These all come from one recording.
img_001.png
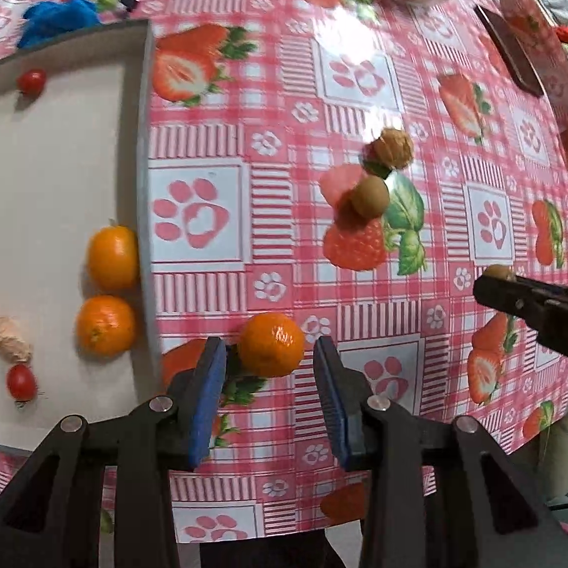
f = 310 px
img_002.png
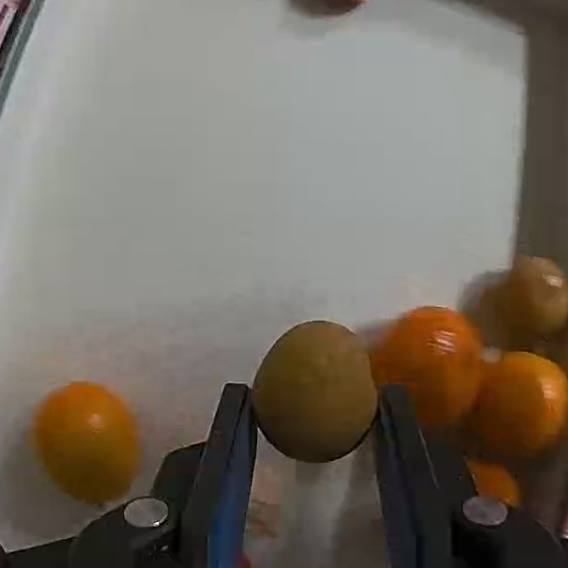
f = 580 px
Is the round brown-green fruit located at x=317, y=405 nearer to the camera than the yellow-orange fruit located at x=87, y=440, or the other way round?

The round brown-green fruit.

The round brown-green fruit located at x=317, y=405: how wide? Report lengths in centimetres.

Approx. 2.5 cm.

